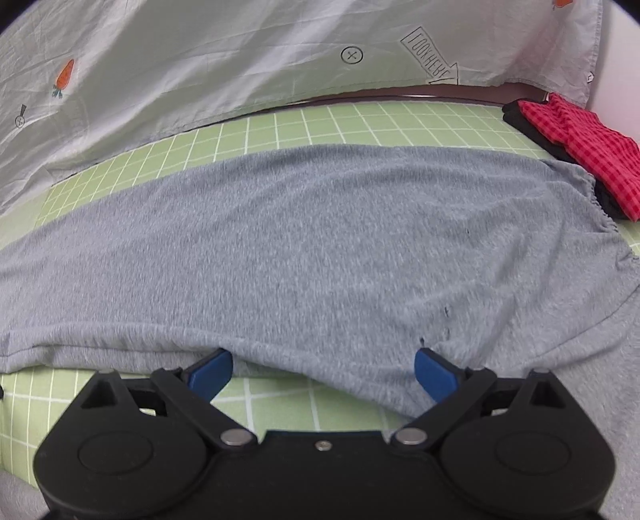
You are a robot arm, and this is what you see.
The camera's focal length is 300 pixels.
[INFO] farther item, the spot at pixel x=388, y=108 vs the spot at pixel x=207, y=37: spot at pixel x=388, y=108
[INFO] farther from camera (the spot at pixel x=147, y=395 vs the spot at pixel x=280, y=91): spot at pixel x=280, y=91
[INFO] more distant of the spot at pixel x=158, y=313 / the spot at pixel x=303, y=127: spot at pixel x=303, y=127
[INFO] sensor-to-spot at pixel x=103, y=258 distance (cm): 25.3
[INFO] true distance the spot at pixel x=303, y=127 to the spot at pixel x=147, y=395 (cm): 37.6
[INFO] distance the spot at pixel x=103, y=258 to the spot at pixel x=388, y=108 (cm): 43.1
